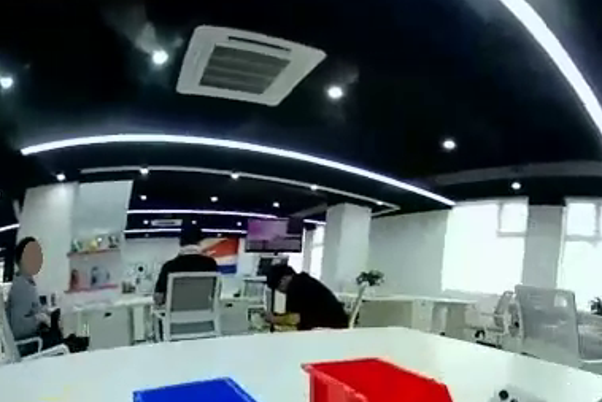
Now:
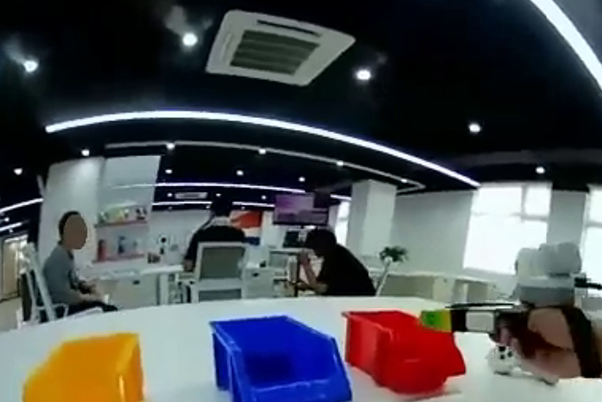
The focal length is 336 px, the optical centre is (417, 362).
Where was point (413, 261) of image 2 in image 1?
[390, 285]
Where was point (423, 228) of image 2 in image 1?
[399, 250]
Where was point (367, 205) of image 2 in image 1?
[342, 229]
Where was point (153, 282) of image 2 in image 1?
[126, 313]
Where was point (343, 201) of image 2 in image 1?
[318, 225]
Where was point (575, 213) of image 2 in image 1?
[553, 228]
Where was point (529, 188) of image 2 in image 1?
[505, 204]
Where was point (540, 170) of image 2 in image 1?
[516, 186]
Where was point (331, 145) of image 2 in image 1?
[303, 168]
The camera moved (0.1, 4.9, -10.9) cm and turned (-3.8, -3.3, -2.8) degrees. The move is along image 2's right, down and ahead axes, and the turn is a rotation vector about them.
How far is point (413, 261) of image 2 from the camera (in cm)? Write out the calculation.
Match in image 1: (390, 285)
Lens distortion: small
Corrected for the turn = (390, 285) rotated by (3.8, 3.3, 2.8) degrees = (413, 261)
Disparity in x = 413 - 413 = 0 px, too small to triangulate
Depth ≈ 585.5 cm
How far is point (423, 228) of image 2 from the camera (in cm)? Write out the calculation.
Match in image 1: (399, 250)
Lens distortion: too large to triangulate
Depth ≈ 564.5 cm
